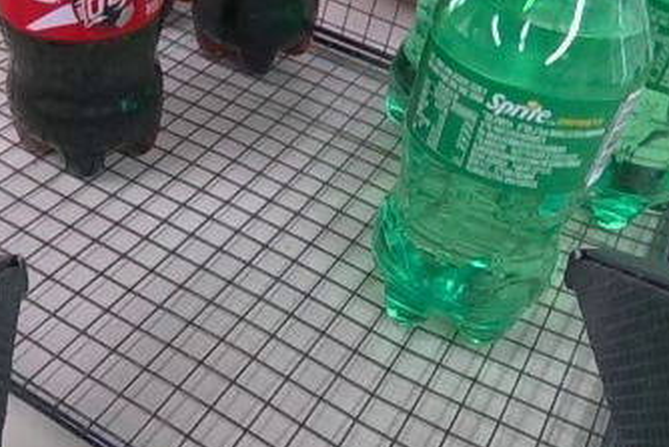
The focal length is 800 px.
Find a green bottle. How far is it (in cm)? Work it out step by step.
Pixel: (539, 51)
Endpoints: (429, 42), (631, 102)
Span in pixels = √((631 − 429)² + (102 − 42)²) = 211 px
Physical span ≈ 5.4 cm
Distance from the camera = focal length × physical span / span in pixels = 800 × 5.4 / 211 = 20.5 cm
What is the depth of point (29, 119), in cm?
30.1
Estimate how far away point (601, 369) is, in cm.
9.6
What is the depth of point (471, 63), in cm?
20.9
